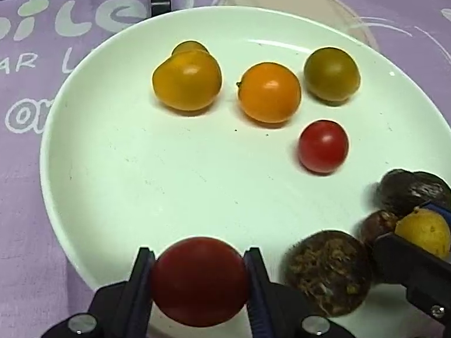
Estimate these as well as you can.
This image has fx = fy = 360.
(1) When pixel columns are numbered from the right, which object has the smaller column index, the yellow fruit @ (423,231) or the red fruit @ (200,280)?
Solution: The yellow fruit
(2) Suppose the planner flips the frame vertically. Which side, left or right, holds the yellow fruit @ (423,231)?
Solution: Right
